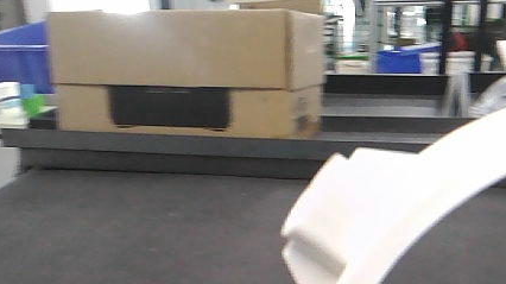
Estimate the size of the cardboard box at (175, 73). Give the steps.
Real size: about 50.1 cm
Endpoints: (52, 73), (323, 73)
Size in the image = 323 - 52 = 271 px
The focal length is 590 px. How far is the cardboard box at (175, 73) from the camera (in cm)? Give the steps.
Distance from the camera = focal length * real size / size in the image = 590 * 50.1 / 271 = 109.1 cm
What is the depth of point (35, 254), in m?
0.842
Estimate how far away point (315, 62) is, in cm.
112.2
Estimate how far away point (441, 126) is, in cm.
117.5
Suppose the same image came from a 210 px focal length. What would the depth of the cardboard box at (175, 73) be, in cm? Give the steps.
Distance from the camera = focal length * real size / size in the image = 210 * 50.1 / 271 = 38.8 cm
